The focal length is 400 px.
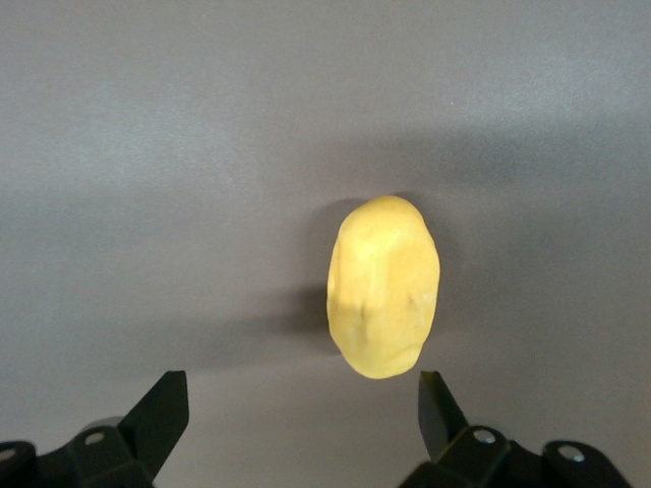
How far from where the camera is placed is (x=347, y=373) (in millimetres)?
232

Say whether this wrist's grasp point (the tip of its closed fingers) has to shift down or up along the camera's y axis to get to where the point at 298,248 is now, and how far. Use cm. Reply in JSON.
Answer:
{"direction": "up", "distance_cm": 6.2}

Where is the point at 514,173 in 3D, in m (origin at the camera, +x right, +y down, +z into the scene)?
(0.098, -0.040, 0.207)

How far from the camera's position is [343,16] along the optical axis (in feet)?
0.623

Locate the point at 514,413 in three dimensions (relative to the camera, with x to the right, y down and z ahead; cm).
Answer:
(11.2, 10.0, 23.7)

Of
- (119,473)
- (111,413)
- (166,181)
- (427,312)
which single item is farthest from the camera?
(111,413)

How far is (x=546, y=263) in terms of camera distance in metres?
0.217

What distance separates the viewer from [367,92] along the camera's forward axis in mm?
198

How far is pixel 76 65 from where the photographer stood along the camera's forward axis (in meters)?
0.194

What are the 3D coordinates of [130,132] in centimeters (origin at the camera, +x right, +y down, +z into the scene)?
(-10.2, -6.0, 20.2)

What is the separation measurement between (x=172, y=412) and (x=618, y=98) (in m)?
0.250

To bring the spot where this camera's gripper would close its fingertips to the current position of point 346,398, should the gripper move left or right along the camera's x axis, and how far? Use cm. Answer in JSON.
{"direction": "right", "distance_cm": 2.1}

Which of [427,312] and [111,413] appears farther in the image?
[111,413]

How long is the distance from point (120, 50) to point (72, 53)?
0.078 ft

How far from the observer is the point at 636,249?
8.47 inches

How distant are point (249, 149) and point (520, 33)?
0.146m

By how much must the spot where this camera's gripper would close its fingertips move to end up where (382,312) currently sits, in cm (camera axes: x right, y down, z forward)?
(3.5, -3.4, 1.2)

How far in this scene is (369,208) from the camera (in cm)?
18.1

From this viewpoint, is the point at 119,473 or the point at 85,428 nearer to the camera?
the point at 119,473

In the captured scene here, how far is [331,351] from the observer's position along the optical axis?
8.99 inches

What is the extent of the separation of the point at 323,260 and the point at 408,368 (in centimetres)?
7.1

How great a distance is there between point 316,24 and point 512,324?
192 mm

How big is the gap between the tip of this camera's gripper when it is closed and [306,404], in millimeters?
78

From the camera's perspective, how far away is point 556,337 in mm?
227

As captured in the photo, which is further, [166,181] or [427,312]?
[166,181]

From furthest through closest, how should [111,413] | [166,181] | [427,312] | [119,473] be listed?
[111,413] > [166,181] > [427,312] > [119,473]

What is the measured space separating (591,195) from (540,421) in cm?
13.7
